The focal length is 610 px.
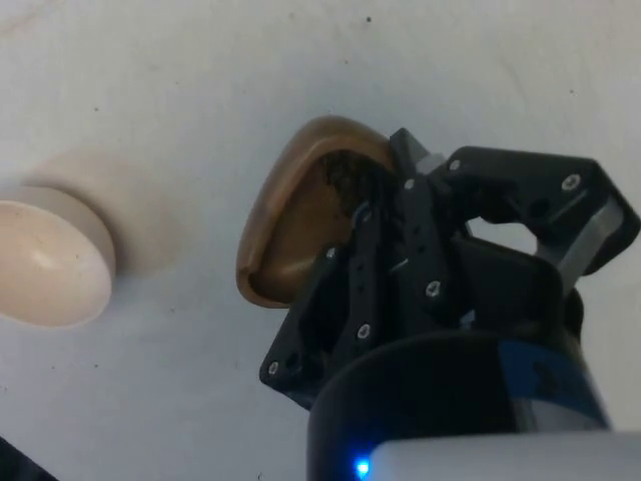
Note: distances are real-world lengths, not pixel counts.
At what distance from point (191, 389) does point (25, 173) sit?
0.840 feet

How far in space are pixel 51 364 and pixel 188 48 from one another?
1.177 ft

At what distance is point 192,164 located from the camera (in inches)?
17.61

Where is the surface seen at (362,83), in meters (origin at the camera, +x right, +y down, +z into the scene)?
(0.026, -0.110, 0.400)

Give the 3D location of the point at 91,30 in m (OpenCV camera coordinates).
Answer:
(-0.148, -0.141, 0.394)

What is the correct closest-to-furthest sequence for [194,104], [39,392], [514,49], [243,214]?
1. [514,49]
2. [194,104]
3. [243,214]
4. [39,392]

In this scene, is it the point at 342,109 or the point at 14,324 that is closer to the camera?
the point at 342,109

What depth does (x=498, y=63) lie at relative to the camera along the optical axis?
1.261 feet

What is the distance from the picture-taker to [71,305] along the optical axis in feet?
1.614

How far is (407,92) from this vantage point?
0.401 m

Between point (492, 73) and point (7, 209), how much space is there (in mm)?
372

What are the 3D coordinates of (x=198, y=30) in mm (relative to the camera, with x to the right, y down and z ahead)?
(-78, -139, 388)

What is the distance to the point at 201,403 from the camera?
2.012 feet

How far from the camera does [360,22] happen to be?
377 millimetres

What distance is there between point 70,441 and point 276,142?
1.458 feet

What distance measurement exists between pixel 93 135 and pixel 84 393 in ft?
0.975

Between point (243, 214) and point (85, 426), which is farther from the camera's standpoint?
point (85, 426)

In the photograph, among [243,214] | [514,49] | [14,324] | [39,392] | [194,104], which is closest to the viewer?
[514,49]

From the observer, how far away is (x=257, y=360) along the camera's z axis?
56.8 centimetres

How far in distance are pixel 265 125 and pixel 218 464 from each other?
1.362ft

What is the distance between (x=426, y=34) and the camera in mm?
378

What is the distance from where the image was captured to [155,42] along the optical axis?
395 mm
